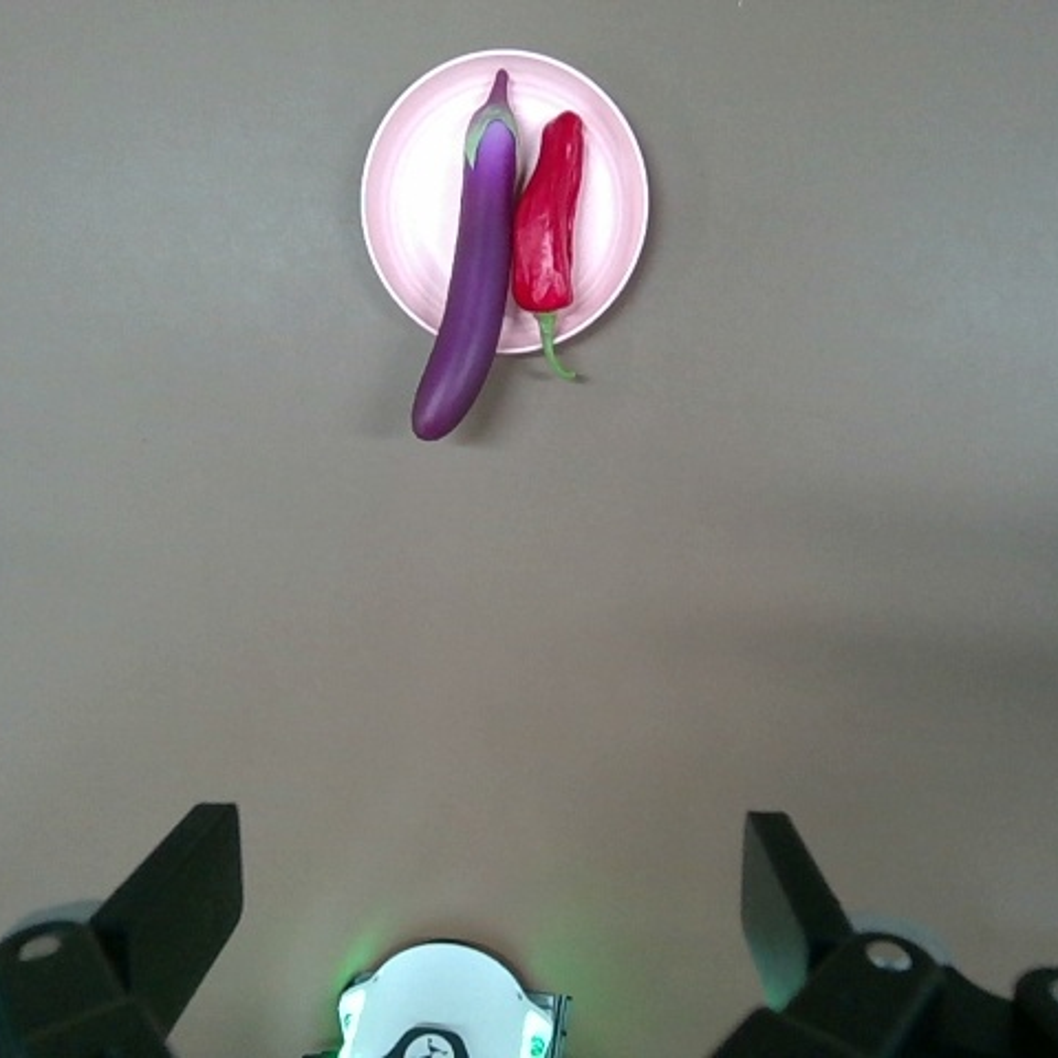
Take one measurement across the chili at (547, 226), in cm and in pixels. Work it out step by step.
True span ≈ 15.3 cm
Edges: (542, 352), (552, 119)
Span in the image = √((552 − 542)² + (352 − 119)²) = 233 px
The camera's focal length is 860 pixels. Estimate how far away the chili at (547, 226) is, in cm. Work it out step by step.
Depth = focal length × true span ÷ span in the image = 860 × 15.3 ÷ 233 = 56.5 cm
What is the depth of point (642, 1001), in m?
0.747
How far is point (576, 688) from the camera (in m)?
0.685
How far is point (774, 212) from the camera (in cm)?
59.9
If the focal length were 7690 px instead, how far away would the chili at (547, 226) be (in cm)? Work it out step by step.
Depth = focal length × true span ÷ span in the image = 7690 × 15.3 ÷ 233 = 505.0 cm
